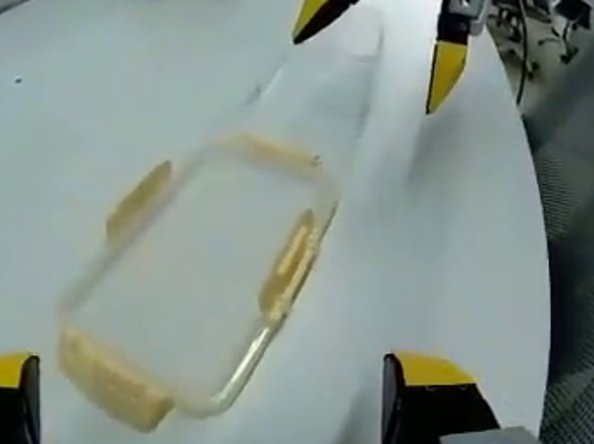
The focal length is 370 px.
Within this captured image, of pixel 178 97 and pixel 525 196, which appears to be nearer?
pixel 525 196

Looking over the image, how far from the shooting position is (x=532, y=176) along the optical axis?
0.936ft

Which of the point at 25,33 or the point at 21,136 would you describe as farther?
the point at 25,33

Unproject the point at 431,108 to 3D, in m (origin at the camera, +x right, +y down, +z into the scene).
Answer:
(0.091, -0.071, 0.223)

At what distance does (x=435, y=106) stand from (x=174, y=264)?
0.623 feet

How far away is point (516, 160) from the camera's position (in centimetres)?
29.8

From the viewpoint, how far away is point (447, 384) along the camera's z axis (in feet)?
0.306

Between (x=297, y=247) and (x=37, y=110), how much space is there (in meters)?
0.326

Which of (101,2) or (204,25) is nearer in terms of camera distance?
(204,25)

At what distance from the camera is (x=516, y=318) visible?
0.636 ft

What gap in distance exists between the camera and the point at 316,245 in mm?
220

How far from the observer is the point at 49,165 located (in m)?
0.251

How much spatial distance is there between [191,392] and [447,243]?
177mm

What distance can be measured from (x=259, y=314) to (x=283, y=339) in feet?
0.061

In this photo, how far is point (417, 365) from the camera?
105mm

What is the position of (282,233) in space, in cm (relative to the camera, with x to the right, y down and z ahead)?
(-0.9, 0.7, 22.5)

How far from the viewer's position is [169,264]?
0.666 ft
